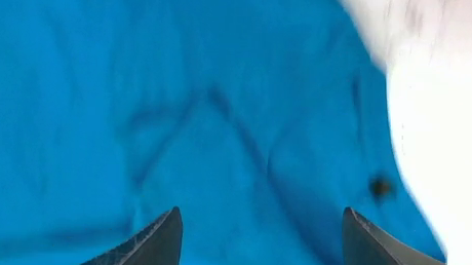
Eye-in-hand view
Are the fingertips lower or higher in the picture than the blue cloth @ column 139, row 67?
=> lower
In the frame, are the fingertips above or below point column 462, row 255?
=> above
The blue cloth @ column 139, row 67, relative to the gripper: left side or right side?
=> left
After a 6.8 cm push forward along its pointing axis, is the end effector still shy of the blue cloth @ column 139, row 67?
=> yes
